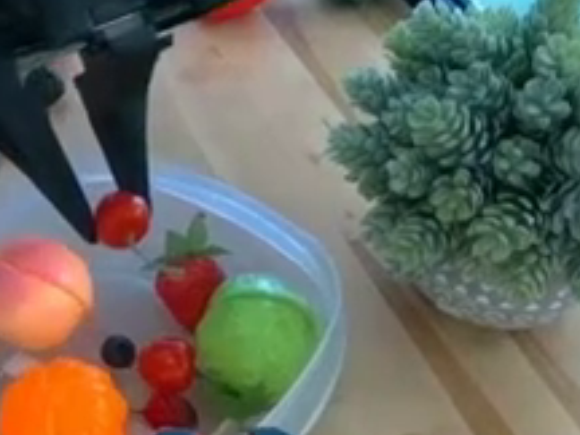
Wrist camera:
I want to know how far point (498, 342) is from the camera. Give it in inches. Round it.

roughly 18 inches

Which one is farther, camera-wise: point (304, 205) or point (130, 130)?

point (304, 205)

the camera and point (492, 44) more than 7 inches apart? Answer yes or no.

yes

